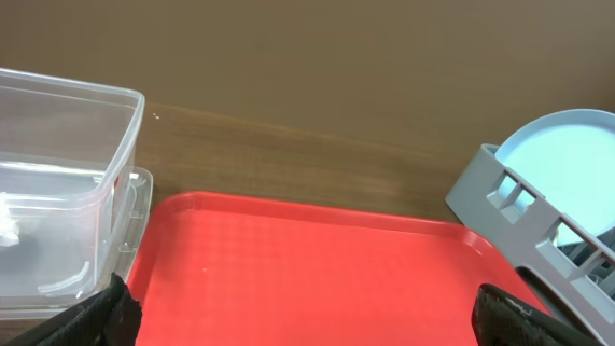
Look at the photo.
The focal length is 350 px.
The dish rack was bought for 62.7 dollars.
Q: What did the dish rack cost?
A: 62.7 dollars.
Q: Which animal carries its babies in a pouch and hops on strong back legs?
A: A kangaroo does that.
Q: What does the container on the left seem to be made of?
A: Clear plastic.
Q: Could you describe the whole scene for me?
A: A bright red, flat tray-like surface sits in the middle of a brown wooden-looking table. A see-through container is on the left, and a grey slotted rack holding a pale blue plate is on the right. Dark gripper tips poke in at the lower corners.
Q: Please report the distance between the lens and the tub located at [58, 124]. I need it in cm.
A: The depth is 32.4 centimetres.
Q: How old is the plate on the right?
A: Can't tell from the photo.
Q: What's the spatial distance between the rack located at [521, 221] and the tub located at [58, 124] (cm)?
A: I get 50.9 centimetres.
